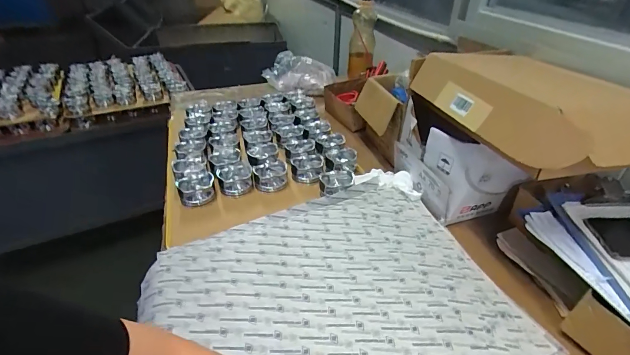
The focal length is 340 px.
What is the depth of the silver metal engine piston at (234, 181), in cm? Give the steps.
Opposite edges: (218, 184), (252, 173)
Physical size ≈ 8.6 cm
Apparent size = √((252 − 218)² + (184 − 173)²) = 36 px
Distance = focal length × physical size ÷ apparent size = 340 × 8.6 ÷ 36 = 81.2 cm
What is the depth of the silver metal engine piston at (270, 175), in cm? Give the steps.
Opposite edges: (252, 171), (287, 171)
Physical size ≈ 8.6 cm
Apparent size = 287 − 252 = 35 px
Distance = focal length × physical size ÷ apparent size = 340 × 8.6 ÷ 35 = 83.5 cm
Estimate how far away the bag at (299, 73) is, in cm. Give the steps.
Opposite edges: (262, 71), (323, 91)
Physical size ≈ 25.2 cm
Apparent size = √((323 − 262)² + (91 − 71)²) = 64 px
Distance = focal length × physical size ÷ apparent size = 340 × 25.2 ÷ 64 = 133.9 cm
